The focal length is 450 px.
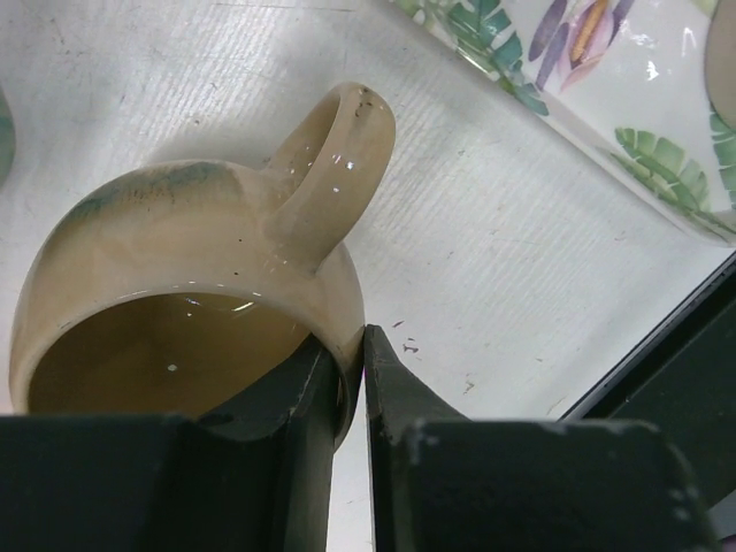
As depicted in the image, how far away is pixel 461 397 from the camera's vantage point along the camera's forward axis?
246 mm

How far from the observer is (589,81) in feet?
0.572

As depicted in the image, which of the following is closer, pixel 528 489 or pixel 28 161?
pixel 528 489

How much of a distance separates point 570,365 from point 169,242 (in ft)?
0.719

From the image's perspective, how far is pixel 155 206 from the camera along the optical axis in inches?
4.26

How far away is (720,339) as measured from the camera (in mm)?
247

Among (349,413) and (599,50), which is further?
(599,50)

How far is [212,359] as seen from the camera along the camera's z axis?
17.4cm

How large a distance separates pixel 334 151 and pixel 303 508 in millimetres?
72

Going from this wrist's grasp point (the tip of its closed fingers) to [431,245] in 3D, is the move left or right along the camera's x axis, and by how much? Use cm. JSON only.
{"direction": "right", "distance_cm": 3.5}

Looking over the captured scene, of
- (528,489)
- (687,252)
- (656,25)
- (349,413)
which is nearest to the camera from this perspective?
(528,489)

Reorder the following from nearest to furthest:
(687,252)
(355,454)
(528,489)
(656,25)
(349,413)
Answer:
1. (528,489)
2. (349,413)
3. (656,25)
4. (687,252)
5. (355,454)

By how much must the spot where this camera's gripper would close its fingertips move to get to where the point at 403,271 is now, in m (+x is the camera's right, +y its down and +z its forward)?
(0.022, -0.021, 0.059)

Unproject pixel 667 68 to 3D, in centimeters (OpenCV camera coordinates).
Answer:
(11.9, -8.4, 17.6)

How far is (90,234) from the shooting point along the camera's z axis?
10.6cm

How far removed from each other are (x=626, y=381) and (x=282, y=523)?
9.87 inches

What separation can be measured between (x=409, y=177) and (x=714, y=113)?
130mm

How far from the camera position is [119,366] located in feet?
0.500

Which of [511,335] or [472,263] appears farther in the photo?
[511,335]

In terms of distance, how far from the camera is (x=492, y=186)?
0.636ft

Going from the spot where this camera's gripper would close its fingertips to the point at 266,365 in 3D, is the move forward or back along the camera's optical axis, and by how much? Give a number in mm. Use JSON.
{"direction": "forward", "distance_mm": 27}

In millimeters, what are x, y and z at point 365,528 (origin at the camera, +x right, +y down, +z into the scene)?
(0, 159, 289)

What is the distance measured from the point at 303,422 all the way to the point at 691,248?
22.6 centimetres

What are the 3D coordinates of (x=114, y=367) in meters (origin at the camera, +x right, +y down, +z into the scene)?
(-0.084, 0.029, 0.150)

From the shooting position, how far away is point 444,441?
32 millimetres

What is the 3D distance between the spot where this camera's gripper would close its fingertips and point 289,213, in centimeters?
5.6

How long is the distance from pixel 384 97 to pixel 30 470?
0.167 m
